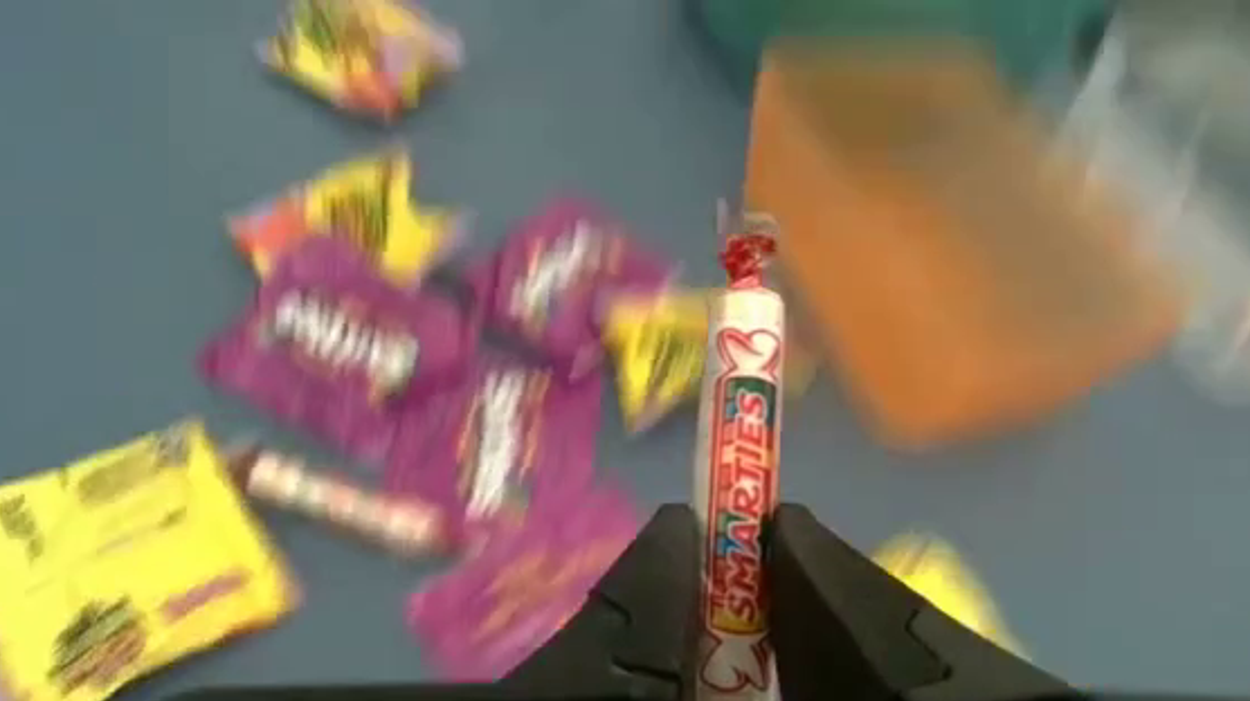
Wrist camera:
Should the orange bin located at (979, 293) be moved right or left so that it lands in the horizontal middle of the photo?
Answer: left
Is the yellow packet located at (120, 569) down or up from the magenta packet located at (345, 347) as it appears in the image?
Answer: down
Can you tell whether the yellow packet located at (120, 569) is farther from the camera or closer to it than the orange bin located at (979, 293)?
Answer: closer
